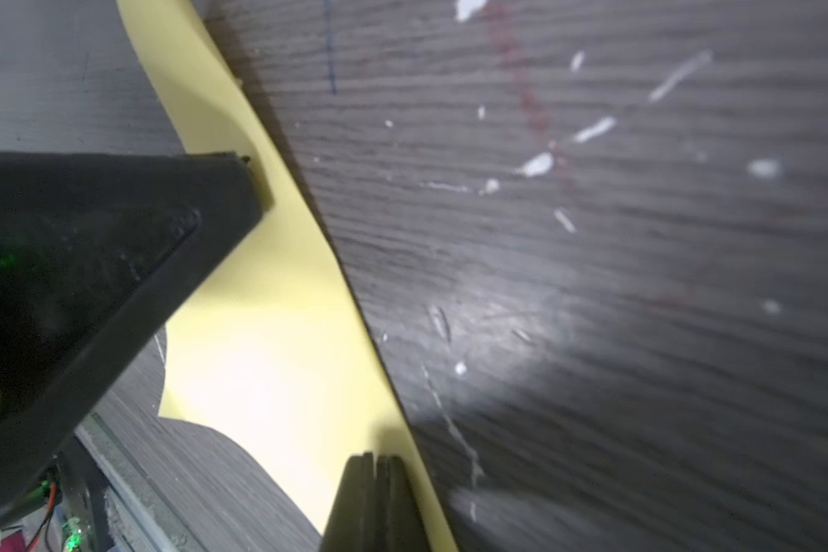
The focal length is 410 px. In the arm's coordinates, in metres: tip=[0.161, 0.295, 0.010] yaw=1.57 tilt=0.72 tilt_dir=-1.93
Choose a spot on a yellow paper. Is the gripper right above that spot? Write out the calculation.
Yellow paper: at (273, 365)
Spot straight below the gripper: (393, 471)
Error right in the image ~ -0.043 m
Error up in the image ~ 0.012 m
Image right, in the arm's axes = (cos(yaw), sin(yaw)) = (cos(1.57), sin(1.57)) = (0.001, 1.000)
Image up, in the arm's axes = (-sin(yaw), cos(yaw)) = (-1.000, 0.001)
Move = error right * image right + error up * image up = -0.043 * (0.001, 1.000) + 0.012 * (-1.000, 0.001) = (-0.012, -0.043) m
Goal = tip + move = (0.161, 0.295) + (-0.012, -0.043) = (0.149, 0.252) m
Distance to move = sqrt((-0.012)**2 + (-0.043)**2) = 0.045 m
Lined up (within 0.02 m)? 0.045 >= 0.02, so no
